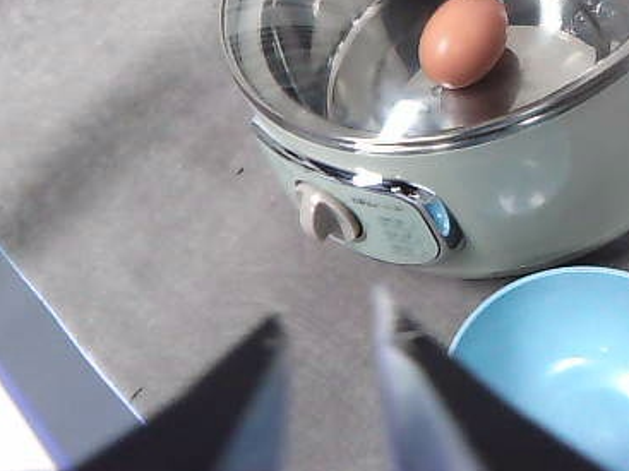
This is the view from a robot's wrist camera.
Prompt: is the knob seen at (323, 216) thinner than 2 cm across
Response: No

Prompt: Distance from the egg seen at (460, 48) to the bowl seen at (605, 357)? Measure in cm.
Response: 16.9 cm

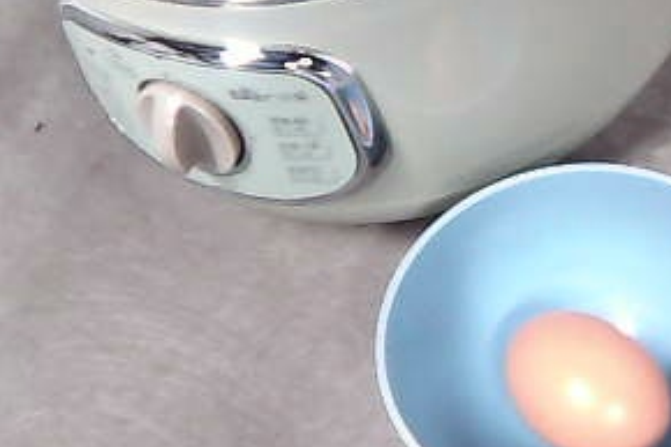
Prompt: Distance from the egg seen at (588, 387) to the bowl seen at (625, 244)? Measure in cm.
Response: 5.9 cm

